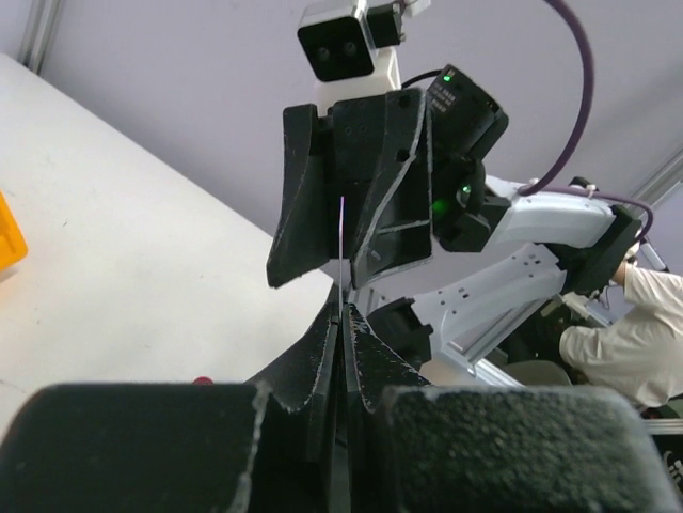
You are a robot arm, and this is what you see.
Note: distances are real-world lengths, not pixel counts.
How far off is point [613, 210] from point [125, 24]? They're about 81.8 cm apart.
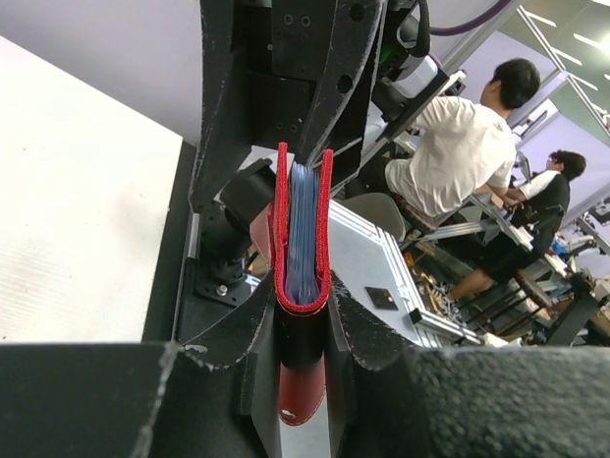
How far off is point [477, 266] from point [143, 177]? They're about 323.5 cm apart.
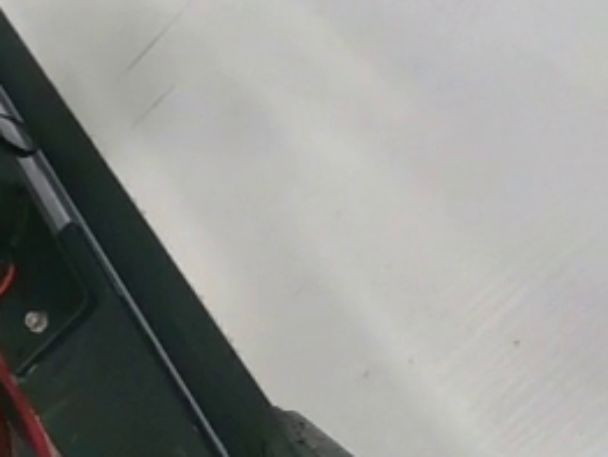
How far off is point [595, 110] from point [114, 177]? They're about 26.1 cm apart.
